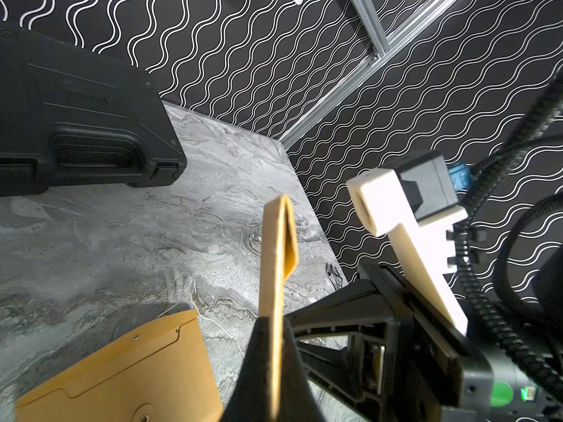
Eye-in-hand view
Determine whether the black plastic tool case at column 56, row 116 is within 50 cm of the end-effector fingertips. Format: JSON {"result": true}
